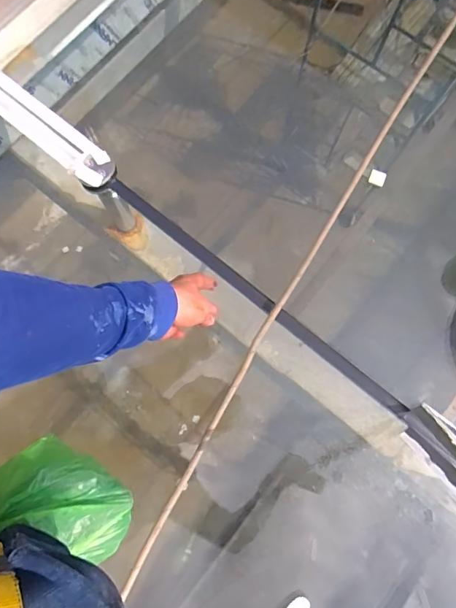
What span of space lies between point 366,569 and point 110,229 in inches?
34.01

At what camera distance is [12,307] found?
324 mm

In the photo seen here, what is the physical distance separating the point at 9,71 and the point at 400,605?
1224mm

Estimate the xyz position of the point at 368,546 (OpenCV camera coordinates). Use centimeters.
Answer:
(22.1, 38.1, 71.6)

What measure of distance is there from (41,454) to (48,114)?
639 mm

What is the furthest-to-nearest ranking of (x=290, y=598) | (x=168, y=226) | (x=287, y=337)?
1. (x=287, y=337)
2. (x=168, y=226)
3. (x=290, y=598)

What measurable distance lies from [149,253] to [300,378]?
1.569ft

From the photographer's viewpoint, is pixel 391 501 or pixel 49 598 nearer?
pixel 49 598

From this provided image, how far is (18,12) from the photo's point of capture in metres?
1.232

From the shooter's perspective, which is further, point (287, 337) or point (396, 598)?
point (287, 337)

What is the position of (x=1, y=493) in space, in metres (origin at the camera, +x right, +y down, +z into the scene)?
(-0.320, 0.266, 0.640)

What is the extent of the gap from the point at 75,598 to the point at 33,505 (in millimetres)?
360

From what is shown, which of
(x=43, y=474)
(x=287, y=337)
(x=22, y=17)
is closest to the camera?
(x=43, y=474)

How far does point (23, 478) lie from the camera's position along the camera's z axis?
2.117 ft

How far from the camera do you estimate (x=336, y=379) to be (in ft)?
3.438

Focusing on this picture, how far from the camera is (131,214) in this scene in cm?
107.3

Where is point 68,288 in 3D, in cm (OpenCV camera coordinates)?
(-13.9, -1.4, 39.5)

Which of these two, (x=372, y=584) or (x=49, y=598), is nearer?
(x=49, y=598)

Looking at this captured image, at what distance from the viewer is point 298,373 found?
3.511ft

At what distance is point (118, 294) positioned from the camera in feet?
1.466

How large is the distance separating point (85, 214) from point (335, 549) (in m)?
0.941

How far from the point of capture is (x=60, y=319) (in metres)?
0.365

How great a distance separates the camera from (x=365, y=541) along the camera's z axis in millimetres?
719
